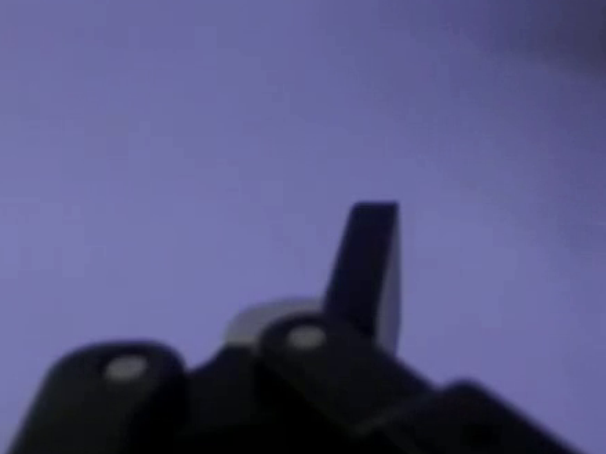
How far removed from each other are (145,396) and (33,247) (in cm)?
19.5

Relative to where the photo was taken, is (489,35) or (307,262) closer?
(489,35)

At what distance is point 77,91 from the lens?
27.8 centimetres

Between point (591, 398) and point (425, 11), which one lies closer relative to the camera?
point (425, 11)

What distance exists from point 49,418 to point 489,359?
185 millimetres

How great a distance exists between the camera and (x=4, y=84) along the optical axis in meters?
0.282

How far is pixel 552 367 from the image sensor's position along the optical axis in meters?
0.273

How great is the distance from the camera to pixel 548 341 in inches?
10.65

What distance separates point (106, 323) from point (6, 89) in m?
0.069

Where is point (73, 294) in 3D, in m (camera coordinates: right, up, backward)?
(-0.061, -0.018, -0.297)

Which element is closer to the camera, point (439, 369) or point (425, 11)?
point (425, 11)

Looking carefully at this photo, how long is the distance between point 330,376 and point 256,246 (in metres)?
0.170

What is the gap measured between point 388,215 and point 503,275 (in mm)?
127

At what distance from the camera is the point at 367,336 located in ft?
0.421

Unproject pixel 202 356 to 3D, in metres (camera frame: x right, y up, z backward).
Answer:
(-0.027, -0.035, -0.294)

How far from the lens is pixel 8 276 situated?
300 mm

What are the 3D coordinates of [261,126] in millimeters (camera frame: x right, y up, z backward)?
(-10, 27, -270)

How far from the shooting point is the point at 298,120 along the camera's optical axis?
0.877ft

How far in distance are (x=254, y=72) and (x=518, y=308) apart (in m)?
0.094

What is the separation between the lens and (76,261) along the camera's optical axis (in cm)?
29.4

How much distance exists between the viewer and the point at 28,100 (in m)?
0.282
